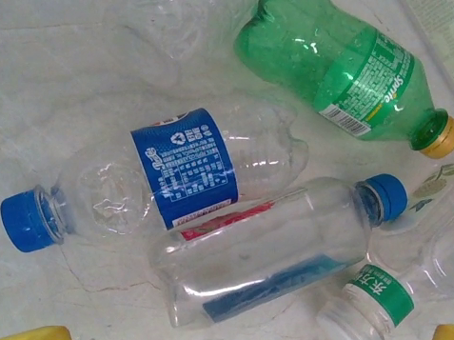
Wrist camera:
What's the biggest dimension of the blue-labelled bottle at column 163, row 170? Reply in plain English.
Estimated 150 mm.
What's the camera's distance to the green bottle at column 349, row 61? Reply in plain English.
The depth is 212 mm.
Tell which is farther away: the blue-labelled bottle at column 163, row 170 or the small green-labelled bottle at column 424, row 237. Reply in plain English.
I'd go with the small green-labelled bottle.
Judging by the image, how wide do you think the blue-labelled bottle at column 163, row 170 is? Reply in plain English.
Just about 51 mm.
